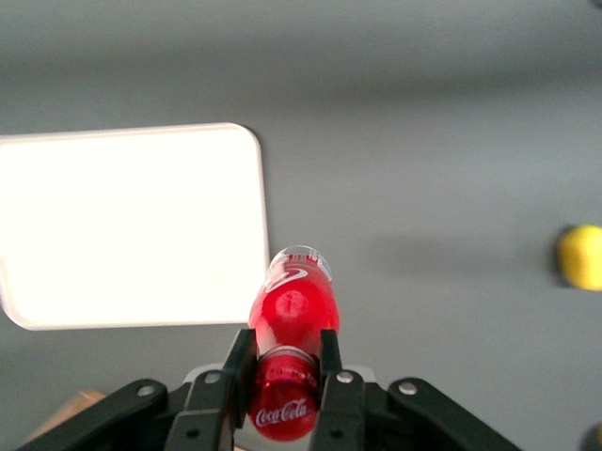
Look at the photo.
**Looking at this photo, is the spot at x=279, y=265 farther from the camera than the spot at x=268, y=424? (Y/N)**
Y.

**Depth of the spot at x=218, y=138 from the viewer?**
Around 18.1 in.

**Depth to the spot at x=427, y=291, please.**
Around 19.4 in.

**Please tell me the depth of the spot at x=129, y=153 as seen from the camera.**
Around 18.4 in.

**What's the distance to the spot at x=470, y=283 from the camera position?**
Around 19.3 in.

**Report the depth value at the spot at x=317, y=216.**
Around 18.8 in.

